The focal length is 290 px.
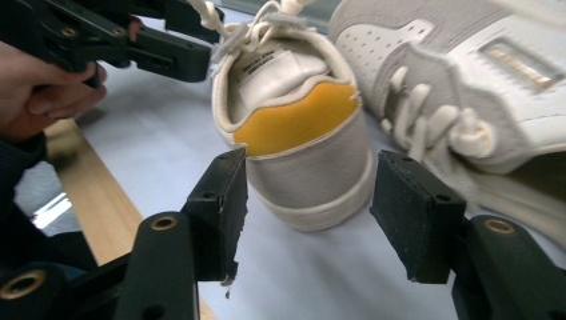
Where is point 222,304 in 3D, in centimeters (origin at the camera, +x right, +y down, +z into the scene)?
(-2.7, 6.6, 13.1)

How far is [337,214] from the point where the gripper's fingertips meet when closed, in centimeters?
2.7

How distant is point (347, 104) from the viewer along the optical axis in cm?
10.5

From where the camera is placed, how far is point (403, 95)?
0.12m

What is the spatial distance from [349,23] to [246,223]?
0.367 feet

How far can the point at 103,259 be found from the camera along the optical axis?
174 mm

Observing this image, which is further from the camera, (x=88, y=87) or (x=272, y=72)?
(x=88, y=87)

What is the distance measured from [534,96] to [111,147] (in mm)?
244

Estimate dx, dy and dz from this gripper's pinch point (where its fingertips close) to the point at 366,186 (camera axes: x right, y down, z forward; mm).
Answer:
(29, 5, 17)

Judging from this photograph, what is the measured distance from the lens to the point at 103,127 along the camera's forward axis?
9.31 inches

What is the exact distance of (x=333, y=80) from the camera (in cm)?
10.3

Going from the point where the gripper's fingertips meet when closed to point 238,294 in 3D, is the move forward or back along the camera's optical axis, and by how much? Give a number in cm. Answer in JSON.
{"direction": "forward", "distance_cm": 2.0}

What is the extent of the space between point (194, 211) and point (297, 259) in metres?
0.08

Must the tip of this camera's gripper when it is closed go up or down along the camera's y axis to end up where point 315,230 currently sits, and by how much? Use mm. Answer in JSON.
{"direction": "down", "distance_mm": 26}

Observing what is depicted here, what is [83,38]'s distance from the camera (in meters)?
0.15

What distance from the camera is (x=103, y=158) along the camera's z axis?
0.701 ft

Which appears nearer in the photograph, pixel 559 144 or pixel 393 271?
pixel 559 144

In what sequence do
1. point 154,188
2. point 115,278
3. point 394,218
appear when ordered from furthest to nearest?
point 154,188 → point 394,218 → point 115,278

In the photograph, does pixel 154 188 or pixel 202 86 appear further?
pixel 202 86

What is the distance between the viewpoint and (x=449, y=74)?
99 mm

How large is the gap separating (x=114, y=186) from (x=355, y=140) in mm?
174

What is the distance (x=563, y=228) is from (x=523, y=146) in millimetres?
60

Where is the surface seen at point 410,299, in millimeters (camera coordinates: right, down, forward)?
(51, 55, 114)

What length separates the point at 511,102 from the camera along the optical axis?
87mm

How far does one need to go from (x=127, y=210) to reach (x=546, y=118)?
0.21m

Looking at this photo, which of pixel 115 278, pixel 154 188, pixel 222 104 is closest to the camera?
pixel 115 278

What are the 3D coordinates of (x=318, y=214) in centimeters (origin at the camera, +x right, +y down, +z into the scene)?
(1.5, 2.3, 12.4)
